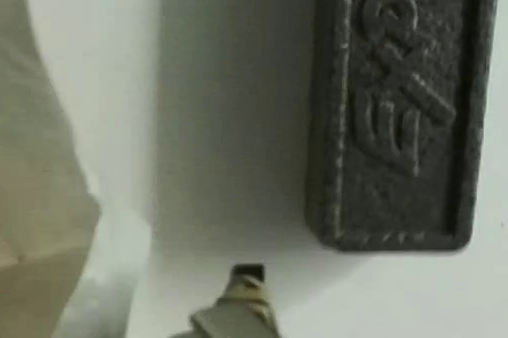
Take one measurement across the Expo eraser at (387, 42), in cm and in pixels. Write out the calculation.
Real size ≈ 5.4 cm
Opposite edges: (314, 37), (489, 50)
Size in pixels = √((489 − 314)² + (50 − 37)²) = 175 px
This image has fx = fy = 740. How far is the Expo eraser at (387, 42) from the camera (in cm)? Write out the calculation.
Distance = focal length × real size ÷ size in pixels = 740 × 5.4 ÷ 175 = 22.8 cm
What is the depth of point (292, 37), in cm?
24.7
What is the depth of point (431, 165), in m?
0.240
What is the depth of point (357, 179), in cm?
23.8
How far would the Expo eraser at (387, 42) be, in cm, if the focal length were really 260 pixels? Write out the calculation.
Distance = focal length × real size ÷ size in pixels = 260 × 5.4 ÷ 175 = 8.0 cm
